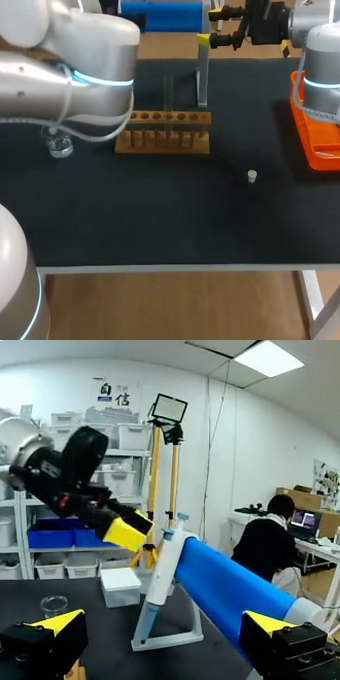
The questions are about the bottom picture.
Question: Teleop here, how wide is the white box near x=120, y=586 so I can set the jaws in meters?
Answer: 0.109 m

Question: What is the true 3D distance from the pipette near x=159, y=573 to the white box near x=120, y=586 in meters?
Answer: 0.295 m

